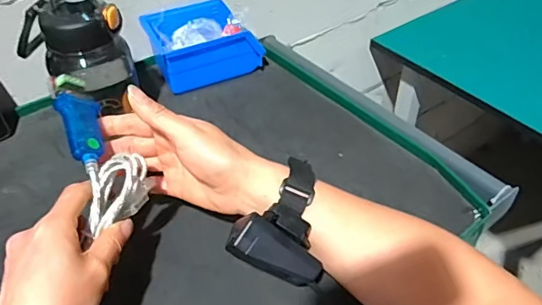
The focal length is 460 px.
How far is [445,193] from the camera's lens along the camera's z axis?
1.570ft

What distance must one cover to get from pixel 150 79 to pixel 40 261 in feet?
1.23

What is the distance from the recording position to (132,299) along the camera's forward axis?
1.319 feet

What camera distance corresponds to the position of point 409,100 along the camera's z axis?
1.01 metres

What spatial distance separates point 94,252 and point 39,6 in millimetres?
282

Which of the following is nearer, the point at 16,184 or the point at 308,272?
the point at 308,272

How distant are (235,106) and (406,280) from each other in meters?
0.33

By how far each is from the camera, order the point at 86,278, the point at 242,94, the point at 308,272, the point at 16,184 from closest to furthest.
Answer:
the point at 86,278
the point at 308,272
the point at 16,184
the point at 242,94

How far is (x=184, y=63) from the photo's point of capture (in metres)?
0.59

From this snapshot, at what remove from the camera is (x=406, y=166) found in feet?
1.68

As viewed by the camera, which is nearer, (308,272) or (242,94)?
(308,272)

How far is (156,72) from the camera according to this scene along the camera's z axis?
655 millimetres

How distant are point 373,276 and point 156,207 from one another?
237mm

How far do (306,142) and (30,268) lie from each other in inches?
12.79

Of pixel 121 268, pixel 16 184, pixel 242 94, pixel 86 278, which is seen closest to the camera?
pixel 86 278

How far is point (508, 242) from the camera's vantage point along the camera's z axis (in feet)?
5.50

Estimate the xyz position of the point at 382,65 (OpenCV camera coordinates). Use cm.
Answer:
(24.6, -19.3, 102.6)

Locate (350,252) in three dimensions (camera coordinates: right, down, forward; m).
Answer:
(0.063, 0.079, 0.364)

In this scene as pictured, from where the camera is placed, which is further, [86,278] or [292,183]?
[292,183]

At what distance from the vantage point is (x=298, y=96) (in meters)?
0.60

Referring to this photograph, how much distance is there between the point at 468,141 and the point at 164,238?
4.860ft

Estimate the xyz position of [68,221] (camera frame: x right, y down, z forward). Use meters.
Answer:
(-0.144, 0.049, 0.333)

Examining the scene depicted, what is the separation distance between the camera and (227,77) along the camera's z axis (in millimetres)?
634
